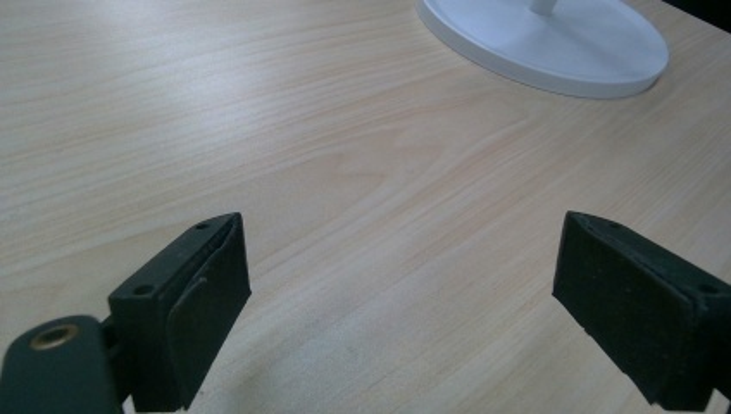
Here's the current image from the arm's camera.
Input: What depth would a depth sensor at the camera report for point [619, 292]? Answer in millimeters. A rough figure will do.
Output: 75 millimetres
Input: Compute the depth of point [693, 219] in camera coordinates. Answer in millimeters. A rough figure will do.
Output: 197 millimetres
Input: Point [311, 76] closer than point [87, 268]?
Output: nope
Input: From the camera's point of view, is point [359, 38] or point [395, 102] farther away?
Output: point [359, 38]
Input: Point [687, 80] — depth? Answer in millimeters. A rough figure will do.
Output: 293 millimetres
